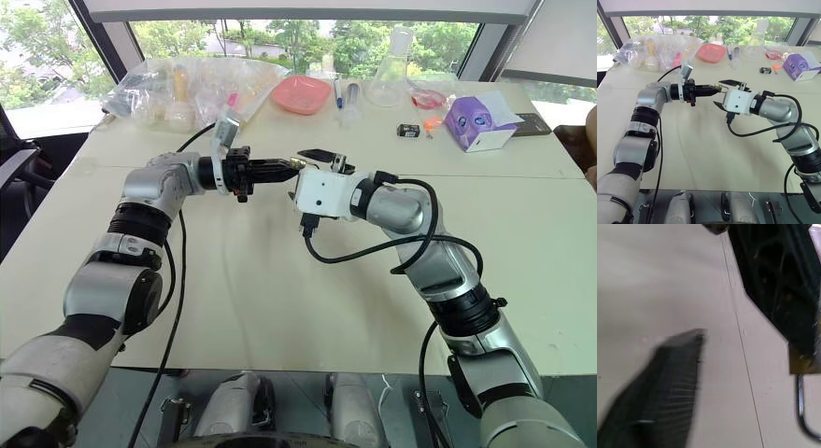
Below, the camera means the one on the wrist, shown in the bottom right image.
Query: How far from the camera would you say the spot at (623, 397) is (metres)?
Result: about 0.07 metres
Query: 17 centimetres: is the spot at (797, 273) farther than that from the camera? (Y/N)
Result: N
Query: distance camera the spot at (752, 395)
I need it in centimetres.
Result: about 29 centimetres
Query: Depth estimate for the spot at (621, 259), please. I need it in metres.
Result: about 0.24 metres
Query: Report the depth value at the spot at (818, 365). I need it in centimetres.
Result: about 10 centimetres
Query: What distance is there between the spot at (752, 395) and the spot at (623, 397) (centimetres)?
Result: about 24 centimetres
